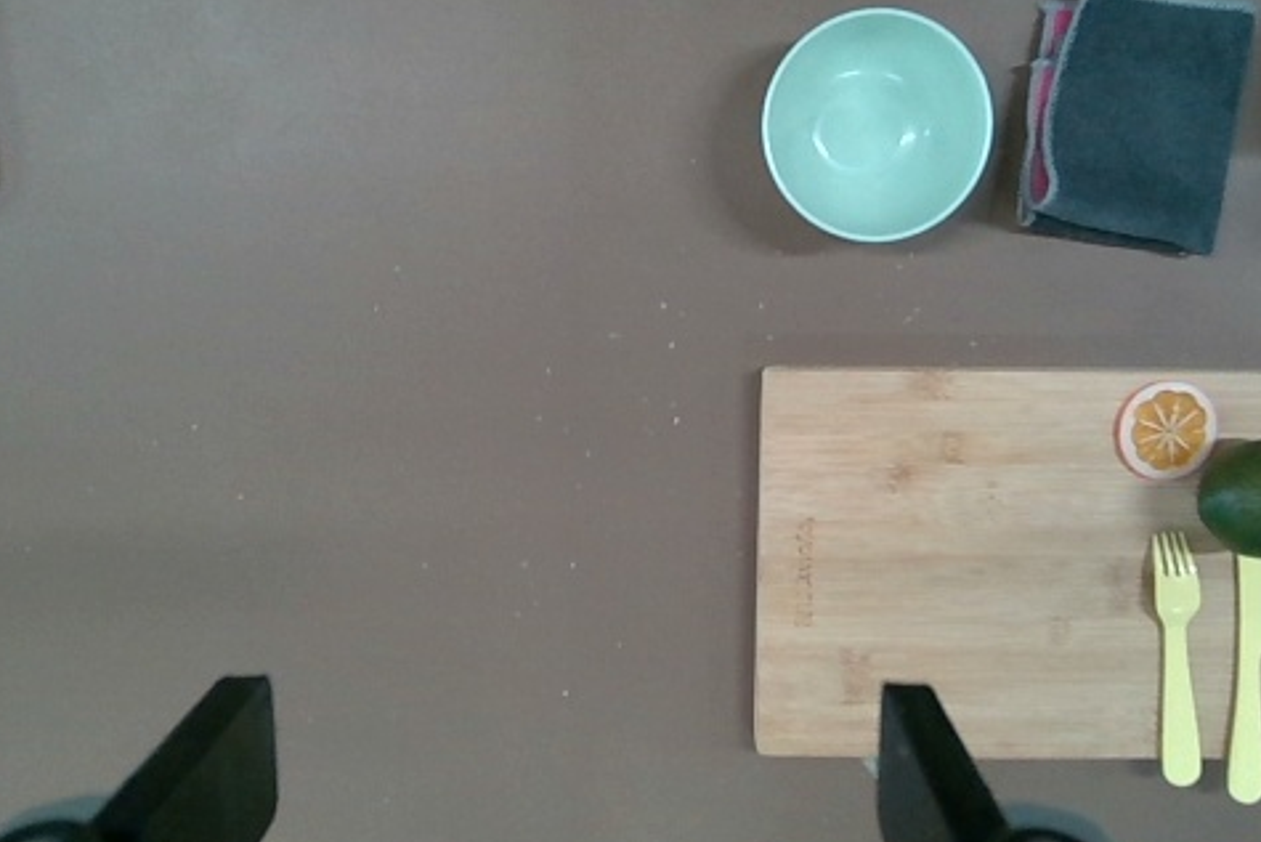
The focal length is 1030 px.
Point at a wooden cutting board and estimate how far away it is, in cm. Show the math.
Pixel: (957, 521)
Edges: (1041, 755), (1045, 370)
Span in pixels = √((1045 - 1041)² + (755 - 370)²) = 385 px
True span ≈ 23.6 cm
Distance = focal length × true span / span in pixels = 1030 × 23.6 / 385 = 63.1 cm
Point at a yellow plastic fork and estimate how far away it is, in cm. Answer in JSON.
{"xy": [1169, 548], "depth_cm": 59.2}
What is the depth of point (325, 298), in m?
0.607
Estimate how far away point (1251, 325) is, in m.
0.594
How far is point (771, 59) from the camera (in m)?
0.583
